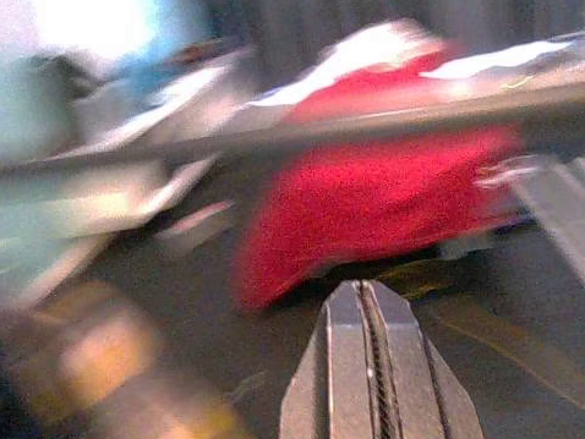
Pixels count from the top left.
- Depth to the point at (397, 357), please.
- roughly 2.9 inches
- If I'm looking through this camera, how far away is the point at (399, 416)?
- roughly 3.1 inches
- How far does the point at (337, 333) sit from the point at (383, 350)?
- roughly 0.4 inches
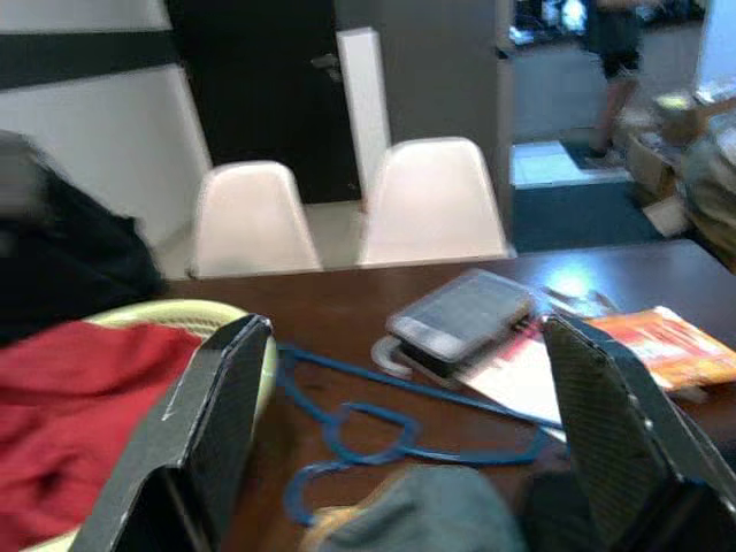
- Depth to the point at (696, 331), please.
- roughly 17.1 inches
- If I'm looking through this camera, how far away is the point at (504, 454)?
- roughly 14.2 inches
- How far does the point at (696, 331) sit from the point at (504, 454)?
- roughly 9.0 inches
